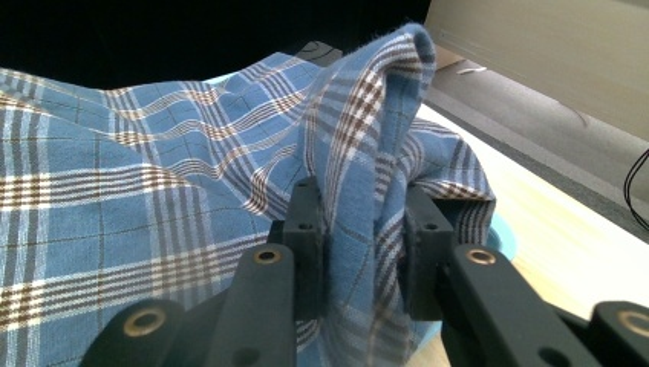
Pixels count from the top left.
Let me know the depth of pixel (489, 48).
1.324 m
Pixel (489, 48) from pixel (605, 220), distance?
1.267 m
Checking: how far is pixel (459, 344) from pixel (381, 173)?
0.040 m
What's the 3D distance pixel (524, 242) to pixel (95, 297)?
0.275 m
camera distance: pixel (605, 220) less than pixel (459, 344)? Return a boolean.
false
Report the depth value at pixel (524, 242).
0.256 m
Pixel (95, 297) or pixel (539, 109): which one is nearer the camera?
pixel (95, 297)
